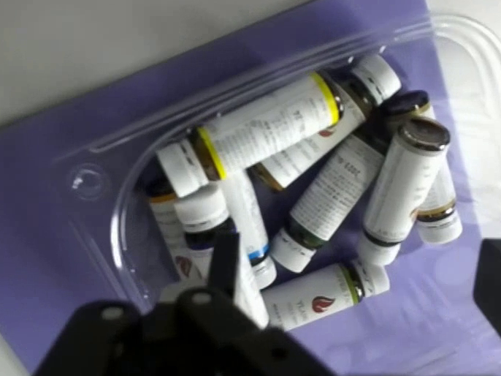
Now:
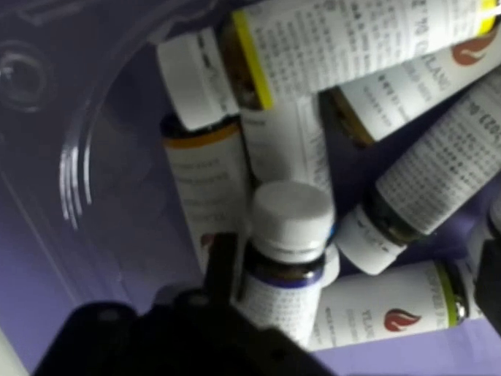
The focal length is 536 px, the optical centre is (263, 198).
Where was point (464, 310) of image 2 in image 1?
[361, 291]
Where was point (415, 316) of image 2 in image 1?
[331, 299]
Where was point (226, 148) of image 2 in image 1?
[201, 203]
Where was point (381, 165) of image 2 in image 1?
[291, 201]
